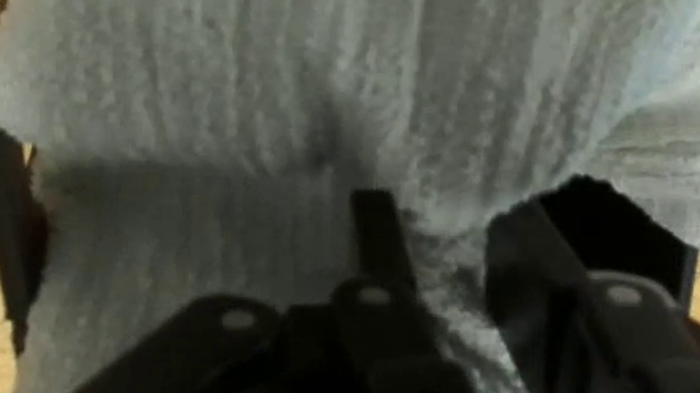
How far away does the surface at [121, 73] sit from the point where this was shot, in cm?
15.8 cm
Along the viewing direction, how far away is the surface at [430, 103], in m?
0.157 m
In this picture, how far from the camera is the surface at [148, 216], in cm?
16.6 cm
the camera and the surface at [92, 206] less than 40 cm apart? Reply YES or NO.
YES
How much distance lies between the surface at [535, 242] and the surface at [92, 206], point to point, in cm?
7.8 cm
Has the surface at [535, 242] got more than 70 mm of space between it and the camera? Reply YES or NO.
YES
